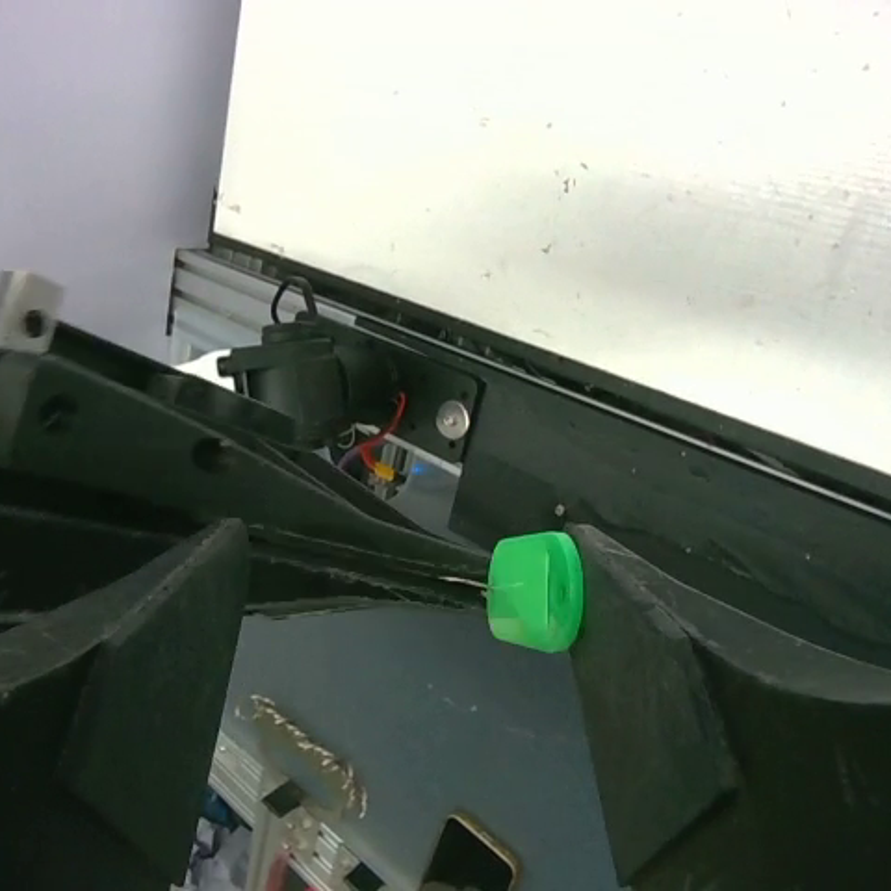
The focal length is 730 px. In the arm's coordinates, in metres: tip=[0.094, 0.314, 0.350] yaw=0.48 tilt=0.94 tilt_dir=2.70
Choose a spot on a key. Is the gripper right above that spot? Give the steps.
Key: pixel (472, 581)
Going straight down, the gripper lands at: (798, 400)
Error right in the image ≈ -0.003 m
Error up in the image ≈ -0.020 m
Image right, in the arm's axes = (cos(yaw), sin(yaw)) = (cos(0.48), sin(0.48)) = (0.887, 0.462)
Image up, in the arm's axes = (-sin(yaw), cos(yaw)) = (-0.462, 0.887)
Move = error right × image right + error up × image up = -0.003 × (0.887, 0.462) + (-0.020) × (-0.462, 0.887) = (0.007, -0.019) m
Goal = tip + move = (0.094, 0.314) + (0.007, -0.019) = (0.101, 0.295) m
Distance to move = √(0.007² + (-0.019)²) = 0.02025 m
Lined up (within 0.02 m)? 0.02025 ≥ 0.02, so no
